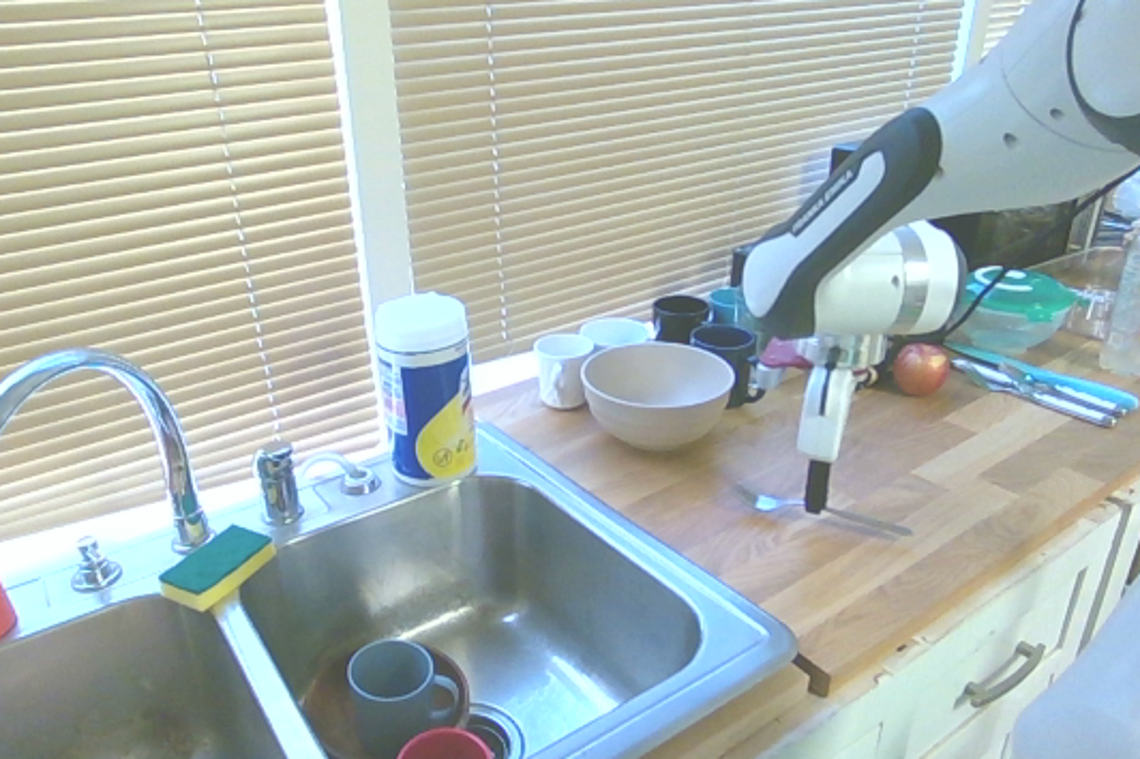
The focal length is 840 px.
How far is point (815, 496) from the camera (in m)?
0.89
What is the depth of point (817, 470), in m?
0.87
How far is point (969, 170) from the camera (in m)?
0.52
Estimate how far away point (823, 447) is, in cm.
77.5
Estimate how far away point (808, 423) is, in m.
0.78
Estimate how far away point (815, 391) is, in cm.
77.3
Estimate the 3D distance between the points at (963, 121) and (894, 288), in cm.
19.0
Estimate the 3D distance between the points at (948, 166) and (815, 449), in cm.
32.5
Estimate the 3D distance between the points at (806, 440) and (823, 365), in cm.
7.2
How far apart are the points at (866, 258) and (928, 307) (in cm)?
6.8
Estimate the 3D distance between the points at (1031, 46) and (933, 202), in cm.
11.0
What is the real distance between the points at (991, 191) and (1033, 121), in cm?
5.5
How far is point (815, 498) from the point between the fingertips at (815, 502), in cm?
1.3
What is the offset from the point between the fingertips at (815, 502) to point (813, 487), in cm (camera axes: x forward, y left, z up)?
-1.5, 0.8, 1.8
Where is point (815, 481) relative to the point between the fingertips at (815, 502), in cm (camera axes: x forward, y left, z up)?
-2.0, 0.8, 2.6
